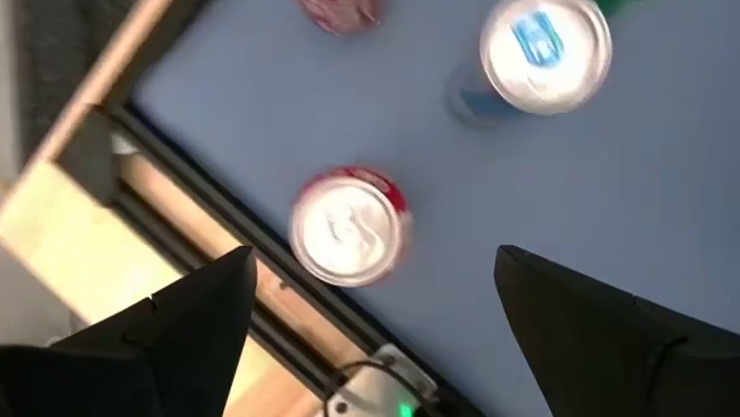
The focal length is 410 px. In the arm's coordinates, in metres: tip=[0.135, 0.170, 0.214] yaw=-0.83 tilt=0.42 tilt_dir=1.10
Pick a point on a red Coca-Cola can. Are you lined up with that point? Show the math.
Red Coca-Cola can: pixel (345, 224)
Spot straight below the gripper: (391, 237)
Error right in the image ≈ -0.024 m
Error up in the image ≈ 0.007 m
Image right, in the arm's axes = (cos(yaw), sin(yaw)) = (cos(-0.83), sin(-0.83)) = (0.675, -0.738)
Image up, in the arm's axes = (-sin(yaw), cos(yaw)) = (0.738, 0.675)
Move = error right × image right + error up × image up = -0.024 × (0.675, -0.738) + 0.007 × (0.738, 0.675) = (-0.011, 0.022) m
New position = tip + move = (0.135, 0.170) + (-0.011, 0.022) = (0.124, 0.192) m
Distance to move = √((-0.011)² + 0.022²) = 0.025 m
Lined up (within 0.02 m)? 0.025 ≥ 0.02, so no
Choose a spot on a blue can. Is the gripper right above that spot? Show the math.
Blue can: pixel (537, 53)
Spot straight below the gripper: (391, 237)
Error right in the image ≈ 0.066 m
Error up in the image ≈ 0.082 m
Image right, in the arm's axes = (cos(yaw), sin(yaw)) = (cos(-0.83), sin(-0.83)) = (0.675, -0.738)
Image up, in the arm's axes = (-sin(yaw), cos(yaw)) = (0.738, 0.675)
Move = error right × image right + error up × image up = 0.066 × (0.675, -0.738) + 0.082 × (0.738, 0.675) = (0.105, 0.007) m
New position = tip + move = (0.135, 0.170) + (0.105, 0.007) = (0.240, 0.177) m
Distance to move = √(0.105² + 0.007²) = 0.105 m
Lined up (within 0.02 m)? 0.105 ≥ 0.02, so no
